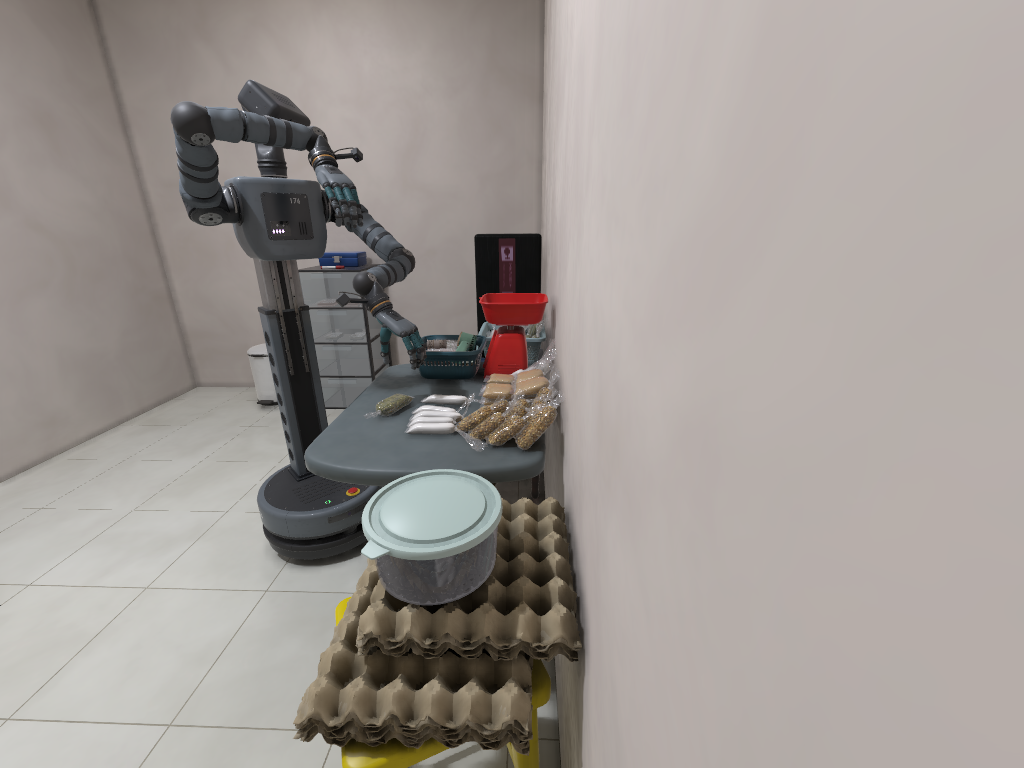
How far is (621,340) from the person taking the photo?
0.361 m

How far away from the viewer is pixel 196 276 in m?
2.944

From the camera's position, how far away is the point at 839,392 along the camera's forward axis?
108 mm

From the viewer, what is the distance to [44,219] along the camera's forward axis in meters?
2.205

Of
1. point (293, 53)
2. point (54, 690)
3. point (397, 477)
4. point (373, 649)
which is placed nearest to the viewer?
point (373, 649)

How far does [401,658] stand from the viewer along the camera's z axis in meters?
0.599

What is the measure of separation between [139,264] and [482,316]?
2.364 metres

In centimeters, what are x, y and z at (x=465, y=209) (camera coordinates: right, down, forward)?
(-29.4, -110.4, 273.3)

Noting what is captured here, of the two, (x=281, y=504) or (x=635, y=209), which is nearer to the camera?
(x=635, y=209)

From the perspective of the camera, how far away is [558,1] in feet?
3.950

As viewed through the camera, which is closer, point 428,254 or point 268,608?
point 268,608

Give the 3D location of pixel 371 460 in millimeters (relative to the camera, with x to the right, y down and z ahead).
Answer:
(-291, 158, 894)

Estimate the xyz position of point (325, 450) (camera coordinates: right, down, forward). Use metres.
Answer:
(-0.404, 0.144, 0.935)

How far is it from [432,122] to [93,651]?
2770 mm

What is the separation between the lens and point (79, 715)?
105.3 centimetres

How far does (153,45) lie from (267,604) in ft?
10.363

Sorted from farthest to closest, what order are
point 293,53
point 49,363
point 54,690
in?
point 293,53 → point 49,363 → point 54,690

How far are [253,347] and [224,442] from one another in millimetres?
716

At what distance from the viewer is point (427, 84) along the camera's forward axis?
250.8cm

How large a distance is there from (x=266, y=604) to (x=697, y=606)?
1561 millimetres

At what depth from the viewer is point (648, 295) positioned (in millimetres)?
280

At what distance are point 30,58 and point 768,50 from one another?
3513 mm

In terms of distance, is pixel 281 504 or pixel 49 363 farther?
pixel 49 363
